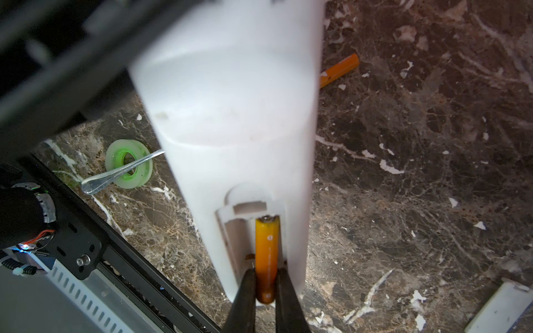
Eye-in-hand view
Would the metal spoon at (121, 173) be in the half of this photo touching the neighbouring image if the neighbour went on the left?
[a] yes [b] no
a

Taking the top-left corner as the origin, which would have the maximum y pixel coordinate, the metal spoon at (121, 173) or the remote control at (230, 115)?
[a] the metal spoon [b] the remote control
a

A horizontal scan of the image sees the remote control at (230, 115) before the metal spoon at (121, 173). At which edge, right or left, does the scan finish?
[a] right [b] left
b

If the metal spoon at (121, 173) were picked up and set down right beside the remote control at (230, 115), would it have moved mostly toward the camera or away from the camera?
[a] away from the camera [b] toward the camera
b

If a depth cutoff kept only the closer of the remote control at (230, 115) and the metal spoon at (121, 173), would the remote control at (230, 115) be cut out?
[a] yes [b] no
b

